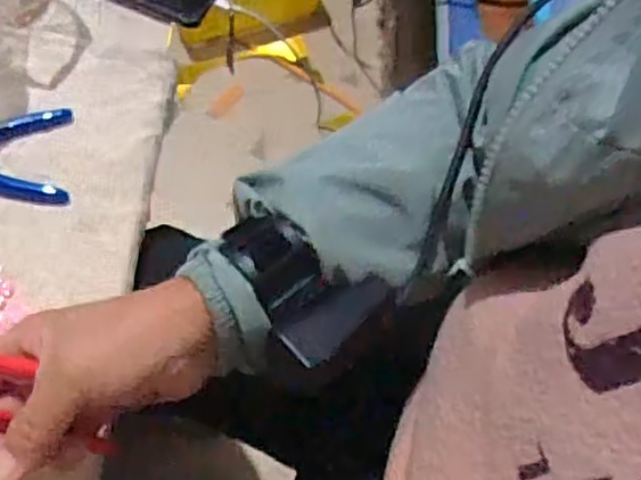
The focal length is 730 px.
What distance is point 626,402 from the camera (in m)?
0.23

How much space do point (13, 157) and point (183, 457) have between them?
0.28 m

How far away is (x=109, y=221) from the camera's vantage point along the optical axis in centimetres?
50.4

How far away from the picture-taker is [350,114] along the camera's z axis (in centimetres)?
123.0

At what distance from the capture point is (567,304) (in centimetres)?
26.3

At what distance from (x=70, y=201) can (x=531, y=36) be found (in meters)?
0.32

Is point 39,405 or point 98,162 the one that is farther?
point 98,162

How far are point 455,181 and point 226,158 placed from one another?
0.80 meters

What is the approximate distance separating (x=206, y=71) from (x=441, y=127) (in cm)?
89.1

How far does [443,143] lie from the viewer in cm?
39.3

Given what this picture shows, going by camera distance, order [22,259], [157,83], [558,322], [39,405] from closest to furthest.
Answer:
[558,322], [39,405], [22,259], [157,83]

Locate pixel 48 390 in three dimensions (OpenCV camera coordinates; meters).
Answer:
(-0.123, 0.067, 0.313)

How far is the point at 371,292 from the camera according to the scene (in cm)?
36.8

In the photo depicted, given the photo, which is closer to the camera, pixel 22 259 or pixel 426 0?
pixel 22 259

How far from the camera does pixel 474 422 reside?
0.980 feet

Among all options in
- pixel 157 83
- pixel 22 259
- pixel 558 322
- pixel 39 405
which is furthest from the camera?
pixel 157 83

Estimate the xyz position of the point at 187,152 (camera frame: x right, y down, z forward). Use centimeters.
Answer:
(-21.6, -13.9, 112.4)

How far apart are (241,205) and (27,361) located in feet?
0.44

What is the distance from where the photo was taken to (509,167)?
28.5cm

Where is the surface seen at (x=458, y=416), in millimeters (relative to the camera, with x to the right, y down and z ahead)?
(53, 72, 311)

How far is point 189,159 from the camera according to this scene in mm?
1124

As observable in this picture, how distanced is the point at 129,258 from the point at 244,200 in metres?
0.15

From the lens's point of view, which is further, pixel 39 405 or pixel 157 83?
pixel 157 83
